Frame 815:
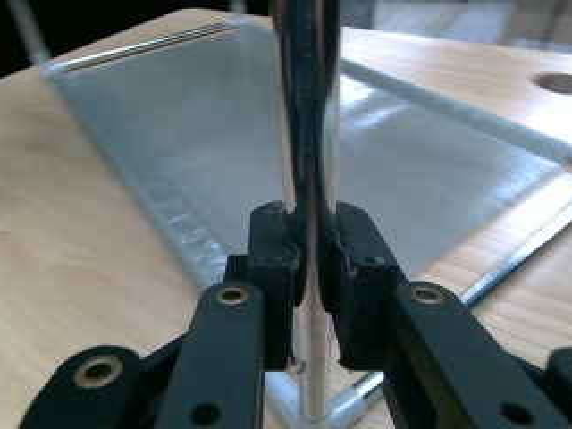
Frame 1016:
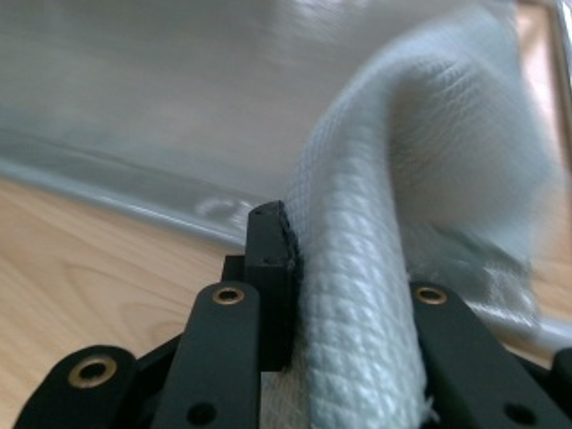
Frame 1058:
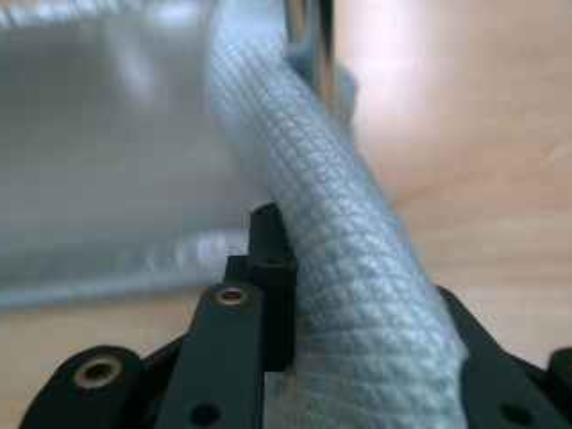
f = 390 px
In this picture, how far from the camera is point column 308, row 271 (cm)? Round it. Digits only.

8

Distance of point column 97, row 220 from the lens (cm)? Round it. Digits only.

19

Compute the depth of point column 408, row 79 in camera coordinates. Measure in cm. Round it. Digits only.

23

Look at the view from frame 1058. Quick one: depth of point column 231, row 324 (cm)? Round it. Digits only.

7

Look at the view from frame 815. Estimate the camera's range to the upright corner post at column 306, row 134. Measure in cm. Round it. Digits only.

7

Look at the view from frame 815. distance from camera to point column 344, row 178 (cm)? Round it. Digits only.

27

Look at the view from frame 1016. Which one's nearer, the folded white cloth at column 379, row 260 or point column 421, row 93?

folded white cloth at column 379, row 260

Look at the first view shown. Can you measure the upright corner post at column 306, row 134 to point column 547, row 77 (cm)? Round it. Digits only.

42

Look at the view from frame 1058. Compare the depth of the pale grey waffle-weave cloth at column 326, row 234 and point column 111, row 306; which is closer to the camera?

pale grey waffle-weave cloth at column 326, row 234

